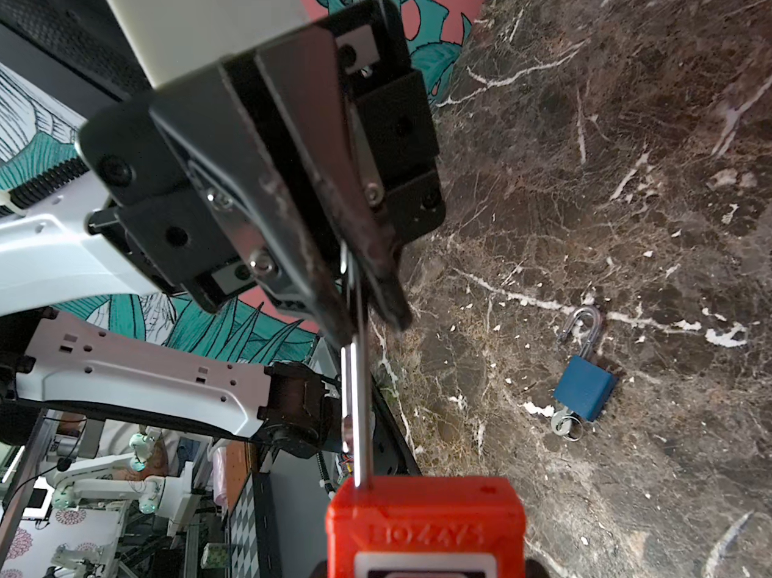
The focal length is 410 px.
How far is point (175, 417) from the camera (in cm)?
39.5
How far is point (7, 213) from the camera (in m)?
0.23
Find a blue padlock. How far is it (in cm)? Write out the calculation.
Pixel: (588, 383)
Edge pixels: (583, 417), (590, 306)
Size in pixels = √((590 − 583)² + (417 − 306)²) = 111 px
True size ≈ 8.2 cm
Distance = focal length × true size ÷ size in pixels = 410 × 8.2 ÷ 111 = 30.3 cm
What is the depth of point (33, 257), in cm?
23.3
